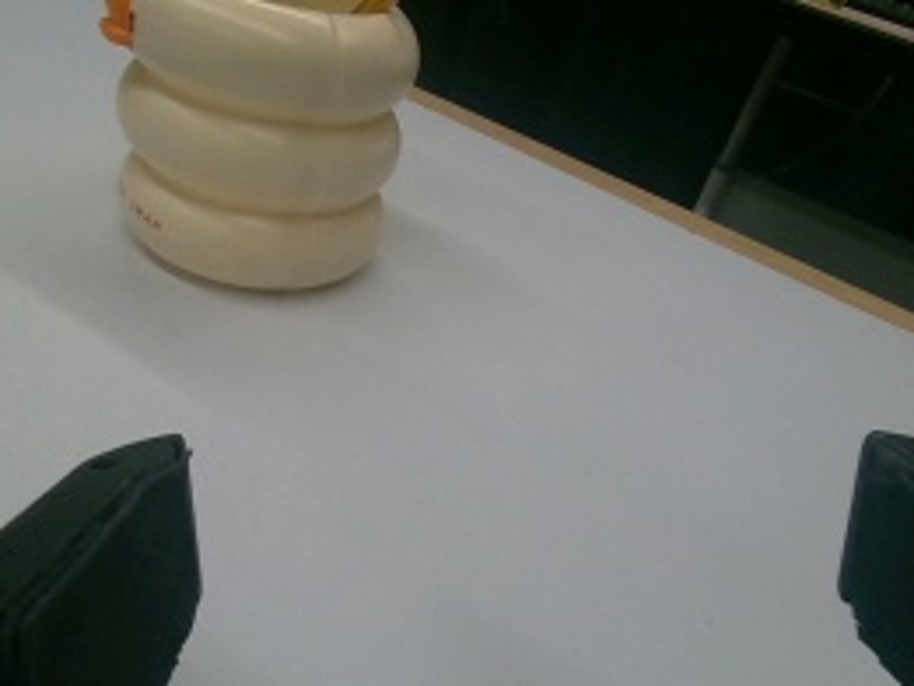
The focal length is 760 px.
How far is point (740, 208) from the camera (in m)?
1.730
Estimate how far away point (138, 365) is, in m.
0.240
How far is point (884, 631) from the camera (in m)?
0.087
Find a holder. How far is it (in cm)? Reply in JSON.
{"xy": [267, 145], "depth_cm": 25.0}
